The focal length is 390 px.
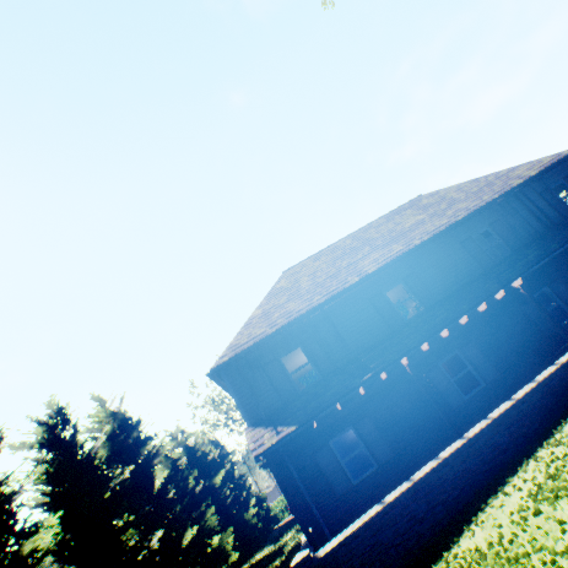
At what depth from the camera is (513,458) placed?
876 centimetres

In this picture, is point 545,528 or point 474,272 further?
point 474,272

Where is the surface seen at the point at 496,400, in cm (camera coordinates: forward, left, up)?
(1398, -787, -430)

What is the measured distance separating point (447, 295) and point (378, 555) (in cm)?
1029

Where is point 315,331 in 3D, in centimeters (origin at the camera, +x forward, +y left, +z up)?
(1555, -134, -188)

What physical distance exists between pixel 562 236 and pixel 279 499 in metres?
75.0

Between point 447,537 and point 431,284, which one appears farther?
point 431,284

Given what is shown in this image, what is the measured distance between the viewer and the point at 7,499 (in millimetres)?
10481

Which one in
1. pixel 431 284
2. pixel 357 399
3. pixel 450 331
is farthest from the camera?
pixel 431 284

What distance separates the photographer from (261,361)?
1524 centimetres

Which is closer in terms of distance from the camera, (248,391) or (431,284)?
(248,391)

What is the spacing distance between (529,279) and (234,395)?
42.5 feet

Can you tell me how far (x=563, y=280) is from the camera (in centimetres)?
1564

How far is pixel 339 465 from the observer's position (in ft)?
44.5

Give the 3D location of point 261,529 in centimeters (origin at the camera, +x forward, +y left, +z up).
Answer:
(3349, 158, -2008)

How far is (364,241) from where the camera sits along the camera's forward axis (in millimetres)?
20492

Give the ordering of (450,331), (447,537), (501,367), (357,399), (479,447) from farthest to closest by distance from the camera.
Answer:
(501,367) > (450,331) > (357,399) > (479,447) > (447,537)

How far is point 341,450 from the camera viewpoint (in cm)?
1926

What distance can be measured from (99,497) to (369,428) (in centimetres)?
1010

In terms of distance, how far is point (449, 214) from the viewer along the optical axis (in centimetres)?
1811

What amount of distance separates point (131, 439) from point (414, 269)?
690 inches

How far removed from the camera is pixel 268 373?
591 inches

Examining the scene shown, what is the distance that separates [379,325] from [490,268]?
5552 mm
